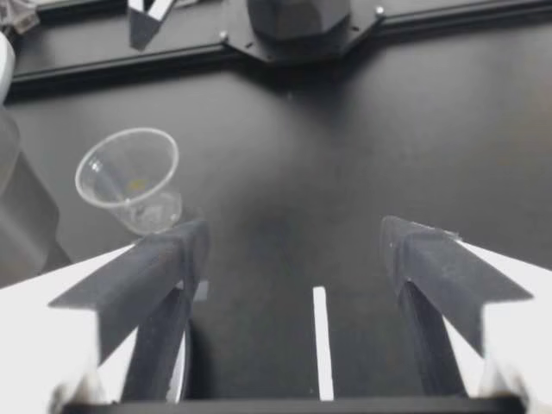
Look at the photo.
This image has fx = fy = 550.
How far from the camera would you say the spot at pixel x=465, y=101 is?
About 56.7cm.

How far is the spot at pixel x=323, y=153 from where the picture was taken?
About 55.1cm.

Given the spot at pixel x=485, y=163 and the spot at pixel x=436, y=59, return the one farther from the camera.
The spot at pixel x=436, y=59.

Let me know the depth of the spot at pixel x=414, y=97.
About 58.1cm.

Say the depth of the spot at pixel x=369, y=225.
About 49.2cm.

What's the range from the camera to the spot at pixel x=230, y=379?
About 42.5cm.

